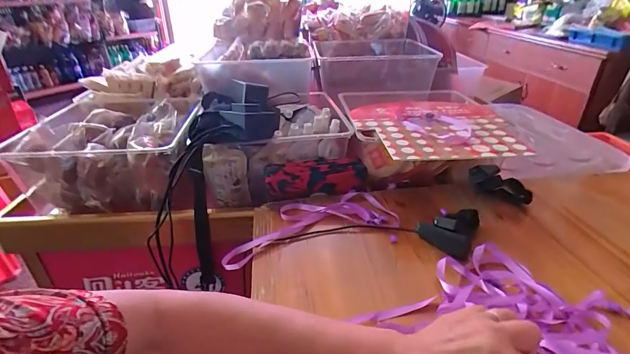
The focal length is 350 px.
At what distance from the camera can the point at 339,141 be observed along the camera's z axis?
0.713m

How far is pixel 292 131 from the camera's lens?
653 mm

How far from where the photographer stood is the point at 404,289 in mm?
498

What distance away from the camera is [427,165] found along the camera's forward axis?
0.640 m

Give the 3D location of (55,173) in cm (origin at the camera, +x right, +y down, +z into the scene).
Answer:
(-45.6, -0.6, 61.5)

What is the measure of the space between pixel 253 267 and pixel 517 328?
0.330 meters

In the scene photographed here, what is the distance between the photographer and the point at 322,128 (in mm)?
677

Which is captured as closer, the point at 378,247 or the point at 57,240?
the point at 378,247

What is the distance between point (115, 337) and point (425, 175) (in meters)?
0.559

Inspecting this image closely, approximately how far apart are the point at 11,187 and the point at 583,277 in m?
2.128

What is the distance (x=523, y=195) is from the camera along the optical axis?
1.882ft

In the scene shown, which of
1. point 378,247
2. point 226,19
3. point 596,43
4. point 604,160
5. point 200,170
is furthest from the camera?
point 596,43

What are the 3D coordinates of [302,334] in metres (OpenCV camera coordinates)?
(-0.010, 0.125, 0.279)

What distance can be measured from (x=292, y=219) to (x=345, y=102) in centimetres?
43.2

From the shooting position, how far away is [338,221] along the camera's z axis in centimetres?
54.7

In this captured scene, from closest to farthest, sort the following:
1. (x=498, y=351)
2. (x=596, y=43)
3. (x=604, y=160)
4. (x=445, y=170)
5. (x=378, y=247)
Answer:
(x=498, y=351) → (x=378, y=247) → (x=445, y=170) → (x=604, y=160) → (x=596, y=43)

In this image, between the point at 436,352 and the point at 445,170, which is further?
the point at 445,170

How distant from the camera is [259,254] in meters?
0.500

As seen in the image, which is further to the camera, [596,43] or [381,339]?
[596,43]

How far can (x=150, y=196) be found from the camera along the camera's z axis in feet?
2.162

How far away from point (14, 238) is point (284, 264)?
1.741 feet

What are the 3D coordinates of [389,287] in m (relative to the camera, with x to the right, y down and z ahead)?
(0.108, 0.161, 0.508)

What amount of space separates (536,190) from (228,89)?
65.4cm
